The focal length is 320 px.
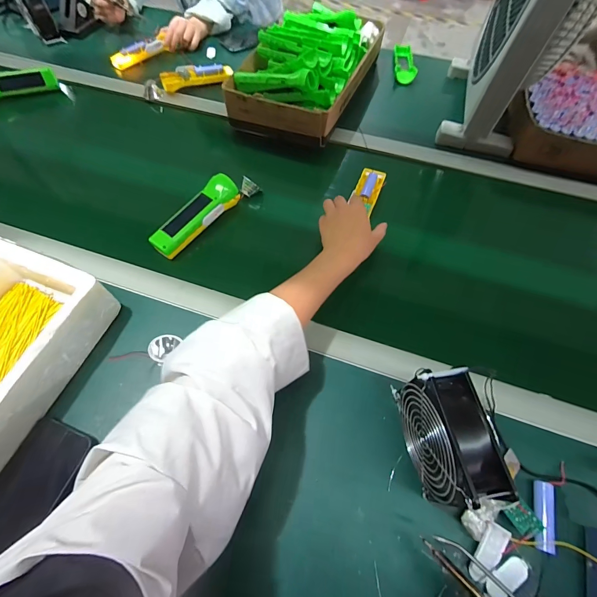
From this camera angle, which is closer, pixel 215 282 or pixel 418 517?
pixel 418 517

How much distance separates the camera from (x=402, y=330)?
3.240ft

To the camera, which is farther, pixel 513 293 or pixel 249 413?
pixel 513 293

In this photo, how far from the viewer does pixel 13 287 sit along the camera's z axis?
450mm

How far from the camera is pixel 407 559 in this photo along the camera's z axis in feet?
1.115

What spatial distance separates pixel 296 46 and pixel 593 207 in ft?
2.203

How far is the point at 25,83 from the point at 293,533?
1.018 m

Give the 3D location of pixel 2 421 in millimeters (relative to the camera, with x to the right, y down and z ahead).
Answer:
(-320, 133, 349)

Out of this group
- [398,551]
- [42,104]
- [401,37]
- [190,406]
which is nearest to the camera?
[190,406]

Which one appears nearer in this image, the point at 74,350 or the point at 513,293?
the point at 74,350

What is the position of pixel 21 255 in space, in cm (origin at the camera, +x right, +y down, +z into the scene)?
(-36.9, -5.7, 43.0)

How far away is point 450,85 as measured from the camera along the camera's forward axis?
2.720 feet

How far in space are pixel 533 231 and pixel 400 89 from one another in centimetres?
46.9

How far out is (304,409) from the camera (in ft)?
1.338

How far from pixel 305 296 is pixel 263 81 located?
0.478 metres

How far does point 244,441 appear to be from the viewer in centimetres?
27.1

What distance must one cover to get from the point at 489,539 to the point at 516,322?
0.644m

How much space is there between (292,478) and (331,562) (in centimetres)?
8.9

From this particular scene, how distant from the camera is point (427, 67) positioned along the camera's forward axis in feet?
2.783

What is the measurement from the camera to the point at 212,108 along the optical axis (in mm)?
770

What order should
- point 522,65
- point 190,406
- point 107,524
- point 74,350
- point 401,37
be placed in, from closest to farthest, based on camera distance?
point 107,524 < point 190,406 < point 74,350 < point 522,65 < point 401,37

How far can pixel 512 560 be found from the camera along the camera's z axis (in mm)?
338

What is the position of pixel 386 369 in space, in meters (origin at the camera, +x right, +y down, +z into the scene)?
(0.117, 0.095, 0.431)
